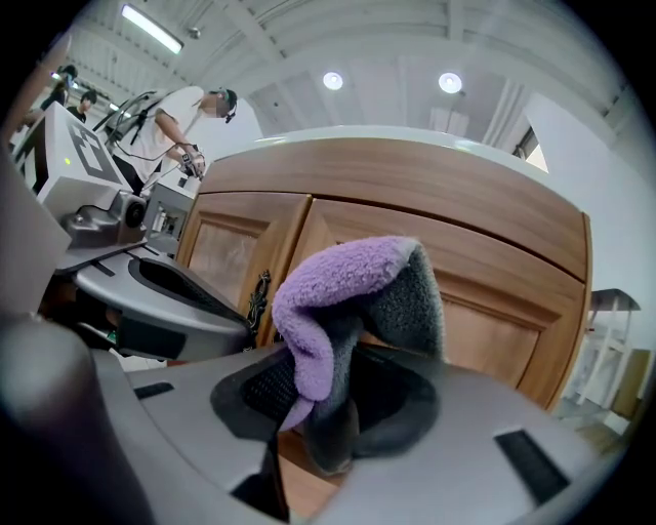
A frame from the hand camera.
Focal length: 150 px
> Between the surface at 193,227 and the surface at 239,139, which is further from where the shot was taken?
the surface at 239,139
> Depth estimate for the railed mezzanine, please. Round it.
not found
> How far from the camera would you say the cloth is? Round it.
around 2 in
